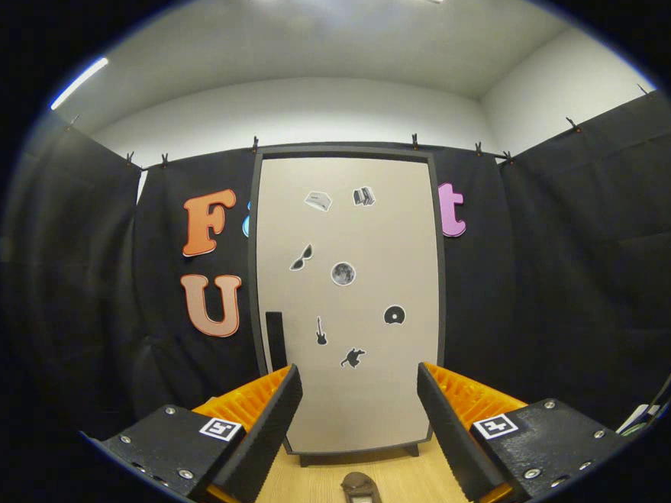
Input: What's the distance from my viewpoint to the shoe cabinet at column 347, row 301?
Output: 41.9 cm
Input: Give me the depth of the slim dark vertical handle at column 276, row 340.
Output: 37.7 cm
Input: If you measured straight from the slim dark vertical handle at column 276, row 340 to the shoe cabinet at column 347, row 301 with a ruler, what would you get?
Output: 14.2 cm
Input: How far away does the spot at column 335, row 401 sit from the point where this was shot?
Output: 39.8 cm
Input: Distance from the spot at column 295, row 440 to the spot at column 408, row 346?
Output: 35.4 cm
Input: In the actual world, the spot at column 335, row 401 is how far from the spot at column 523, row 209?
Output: 114.3 cm
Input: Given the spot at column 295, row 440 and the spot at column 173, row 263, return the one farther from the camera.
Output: The spot at column 173, row 263
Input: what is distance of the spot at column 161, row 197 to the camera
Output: 101.8 cm
